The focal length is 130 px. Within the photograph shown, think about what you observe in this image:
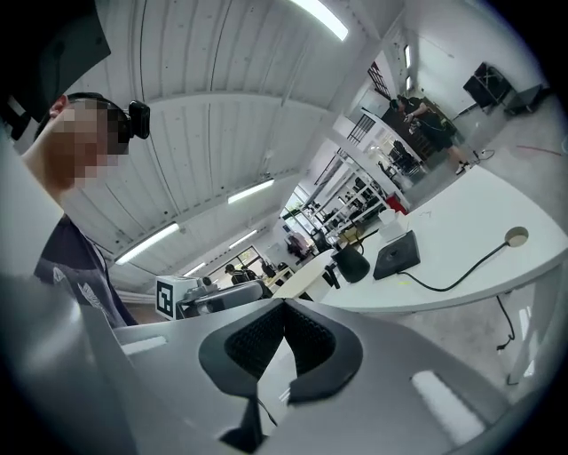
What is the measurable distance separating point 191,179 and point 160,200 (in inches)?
23.37

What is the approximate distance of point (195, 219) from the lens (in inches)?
91.02

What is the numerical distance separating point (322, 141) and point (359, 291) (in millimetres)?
3642

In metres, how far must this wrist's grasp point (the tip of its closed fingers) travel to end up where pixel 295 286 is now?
1.256

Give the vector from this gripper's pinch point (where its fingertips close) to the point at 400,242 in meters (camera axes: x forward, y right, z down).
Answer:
(0.315, 0.455, -0.009)

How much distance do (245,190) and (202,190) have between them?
31.17 inches

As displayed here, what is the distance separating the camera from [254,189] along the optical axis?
266.3 cm

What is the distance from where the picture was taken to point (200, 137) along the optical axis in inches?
54.37

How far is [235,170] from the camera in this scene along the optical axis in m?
2.354

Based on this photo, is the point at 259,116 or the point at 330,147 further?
the point at 330,147

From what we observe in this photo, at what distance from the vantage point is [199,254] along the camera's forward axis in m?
3.602

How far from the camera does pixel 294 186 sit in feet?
14.734

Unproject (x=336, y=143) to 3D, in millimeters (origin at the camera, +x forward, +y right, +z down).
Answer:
(2742, 1248, -2071)

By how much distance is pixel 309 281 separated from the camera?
3.652 feet

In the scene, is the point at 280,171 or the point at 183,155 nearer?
the point at 183,155

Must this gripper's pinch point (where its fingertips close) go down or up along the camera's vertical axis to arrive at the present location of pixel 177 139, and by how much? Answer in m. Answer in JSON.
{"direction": "up", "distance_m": 1.153}

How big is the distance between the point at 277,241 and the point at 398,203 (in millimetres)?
4161

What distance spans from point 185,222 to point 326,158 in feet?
24.513

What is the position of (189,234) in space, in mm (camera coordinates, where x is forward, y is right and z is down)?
(2774, -2220, 78)

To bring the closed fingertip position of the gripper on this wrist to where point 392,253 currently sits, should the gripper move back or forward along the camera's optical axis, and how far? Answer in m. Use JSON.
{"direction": "forward", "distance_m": 0.302}

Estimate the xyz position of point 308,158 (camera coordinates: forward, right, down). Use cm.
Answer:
(352.4, 69.0, -205.4)

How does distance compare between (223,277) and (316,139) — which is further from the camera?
(223,277)

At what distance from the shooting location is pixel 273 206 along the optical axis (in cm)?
502.5

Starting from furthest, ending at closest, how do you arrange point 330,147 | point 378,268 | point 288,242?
point 330,147
point 288,242
point 378,268

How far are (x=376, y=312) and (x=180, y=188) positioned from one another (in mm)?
2569

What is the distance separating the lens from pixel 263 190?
368.1 centimetres

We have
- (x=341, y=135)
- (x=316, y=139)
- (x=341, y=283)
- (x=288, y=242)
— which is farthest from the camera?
(x=288, y=242)
